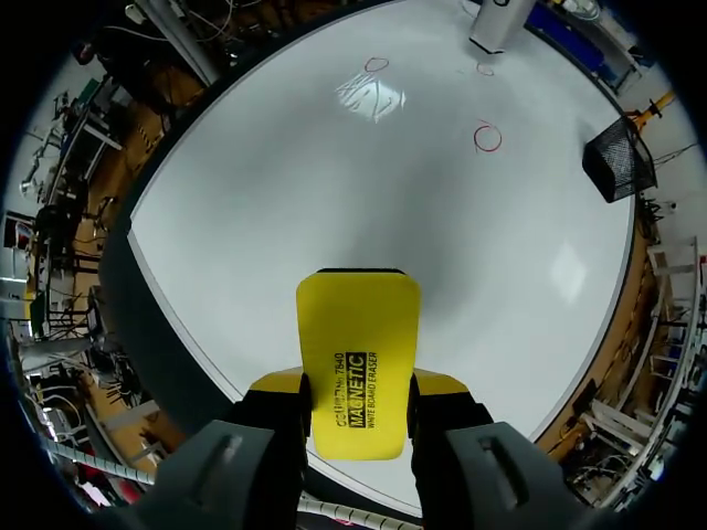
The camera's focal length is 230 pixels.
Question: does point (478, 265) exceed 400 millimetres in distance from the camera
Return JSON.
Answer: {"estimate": false}

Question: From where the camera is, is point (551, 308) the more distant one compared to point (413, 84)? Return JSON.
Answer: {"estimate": false}

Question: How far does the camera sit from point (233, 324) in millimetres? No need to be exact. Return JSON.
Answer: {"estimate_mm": 187}

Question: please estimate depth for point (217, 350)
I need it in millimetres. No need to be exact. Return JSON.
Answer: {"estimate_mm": 186}

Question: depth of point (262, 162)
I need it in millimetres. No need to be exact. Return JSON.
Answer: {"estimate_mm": 197}

